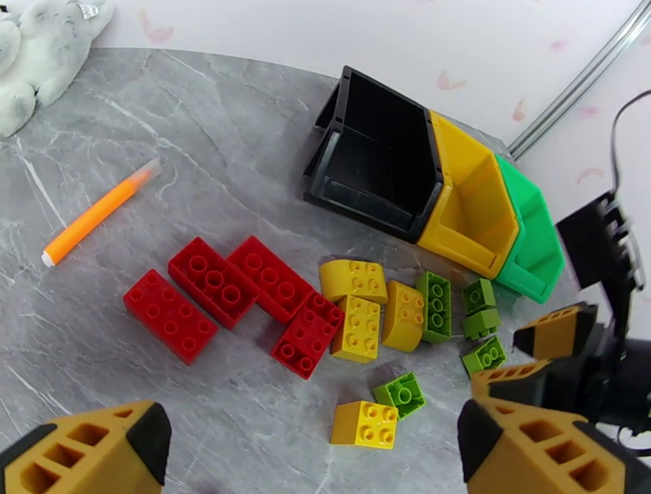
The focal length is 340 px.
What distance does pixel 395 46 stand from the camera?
17.42 inches

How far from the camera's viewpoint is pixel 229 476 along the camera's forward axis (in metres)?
0.188

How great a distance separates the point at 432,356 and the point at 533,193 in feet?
1.085

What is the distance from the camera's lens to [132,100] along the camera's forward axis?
0.304 meters

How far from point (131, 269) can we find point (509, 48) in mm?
654

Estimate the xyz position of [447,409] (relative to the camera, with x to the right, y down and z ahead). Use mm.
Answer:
(125, 146, 282)

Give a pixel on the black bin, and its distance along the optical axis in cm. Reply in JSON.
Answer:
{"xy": [382, 154], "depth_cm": 42.0}

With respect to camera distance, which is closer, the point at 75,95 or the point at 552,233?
the point at 75,95

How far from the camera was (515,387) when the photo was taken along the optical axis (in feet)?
0.492

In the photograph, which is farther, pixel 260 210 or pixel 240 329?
pixel 260 210

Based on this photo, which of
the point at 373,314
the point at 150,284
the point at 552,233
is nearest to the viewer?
the point at 150,284

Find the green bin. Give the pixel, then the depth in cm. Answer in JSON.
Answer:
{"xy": [532, 236], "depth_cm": 43.6}

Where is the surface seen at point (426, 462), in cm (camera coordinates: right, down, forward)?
(9.8, 18.4, 24.7)

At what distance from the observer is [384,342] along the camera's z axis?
11.25 inches

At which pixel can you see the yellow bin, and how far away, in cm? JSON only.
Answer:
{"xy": [472, 204], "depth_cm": 42.4}

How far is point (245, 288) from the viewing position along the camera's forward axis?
0.242 meters

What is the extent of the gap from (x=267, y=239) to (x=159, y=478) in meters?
0.230

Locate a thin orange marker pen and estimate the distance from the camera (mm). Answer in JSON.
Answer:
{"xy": [97, 213], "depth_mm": 224}

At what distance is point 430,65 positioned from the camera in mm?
480

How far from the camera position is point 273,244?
29.3 centimetres

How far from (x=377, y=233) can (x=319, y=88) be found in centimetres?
24.3
